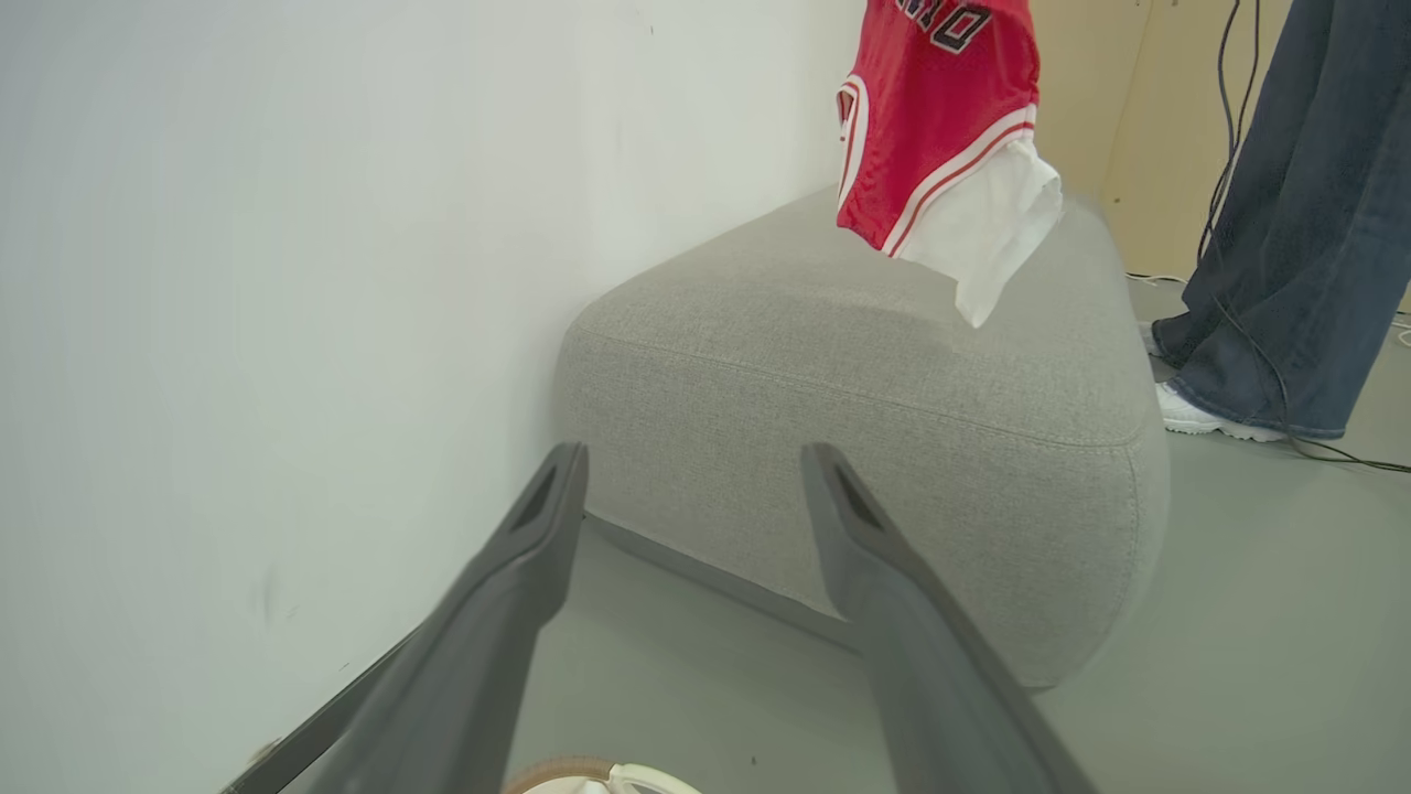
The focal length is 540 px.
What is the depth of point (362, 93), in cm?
38.3
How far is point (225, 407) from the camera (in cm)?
36.7
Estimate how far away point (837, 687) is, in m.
0.538
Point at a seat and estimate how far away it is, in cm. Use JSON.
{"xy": [883, 365], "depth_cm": 42.2}
